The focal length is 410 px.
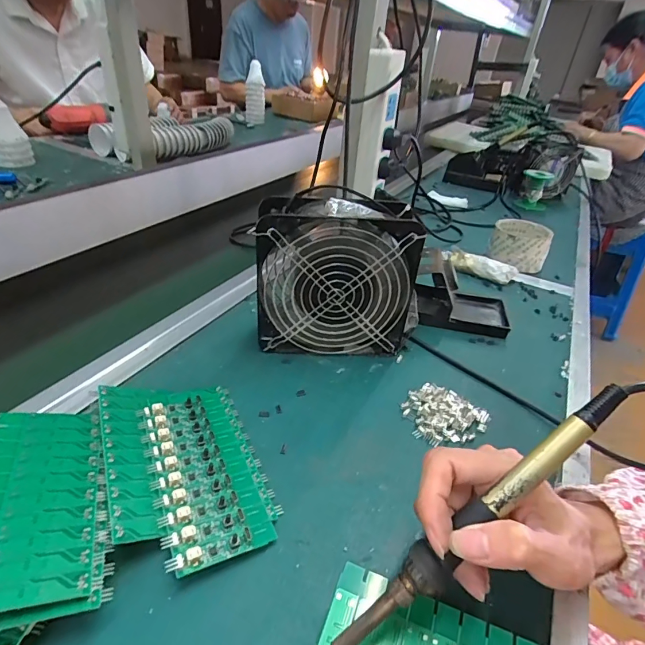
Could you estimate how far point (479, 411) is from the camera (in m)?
0.371

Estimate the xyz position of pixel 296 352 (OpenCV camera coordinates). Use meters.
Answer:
(-0.027, 0.032, 0.427)

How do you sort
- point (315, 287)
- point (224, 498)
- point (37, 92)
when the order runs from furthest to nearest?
1. point (37, 92)
2. point (315, 287)
3. point (224, 498)

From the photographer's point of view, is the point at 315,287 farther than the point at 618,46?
No

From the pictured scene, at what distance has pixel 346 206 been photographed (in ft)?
1.152

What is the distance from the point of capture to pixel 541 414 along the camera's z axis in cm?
37.6

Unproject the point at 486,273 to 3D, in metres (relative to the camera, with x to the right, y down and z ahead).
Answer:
(0.237, -0.071, 0.590)

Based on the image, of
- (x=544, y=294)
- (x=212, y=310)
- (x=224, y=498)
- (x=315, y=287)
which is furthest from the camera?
(x=544, y=294)

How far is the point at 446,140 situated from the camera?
136.3 centimetres

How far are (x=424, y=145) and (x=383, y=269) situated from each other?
3.718 ft

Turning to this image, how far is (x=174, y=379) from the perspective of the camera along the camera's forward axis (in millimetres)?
394

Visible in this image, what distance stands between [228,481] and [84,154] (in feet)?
3.210

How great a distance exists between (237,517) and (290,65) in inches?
89.12

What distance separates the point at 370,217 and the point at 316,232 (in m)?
0.049

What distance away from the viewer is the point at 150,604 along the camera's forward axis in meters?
0.234

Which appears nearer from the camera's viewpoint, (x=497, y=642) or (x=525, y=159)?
(x=497, y=642)

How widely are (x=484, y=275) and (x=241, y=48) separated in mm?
1811

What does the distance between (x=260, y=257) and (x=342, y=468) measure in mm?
193

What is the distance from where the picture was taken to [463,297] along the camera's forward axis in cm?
52.9

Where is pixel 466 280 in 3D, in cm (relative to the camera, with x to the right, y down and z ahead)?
(21.1, -6.2, 59.7)

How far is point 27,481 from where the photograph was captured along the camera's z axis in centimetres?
24.9

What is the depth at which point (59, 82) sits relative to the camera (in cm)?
130.5

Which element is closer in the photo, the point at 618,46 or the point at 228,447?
the point at 228,447
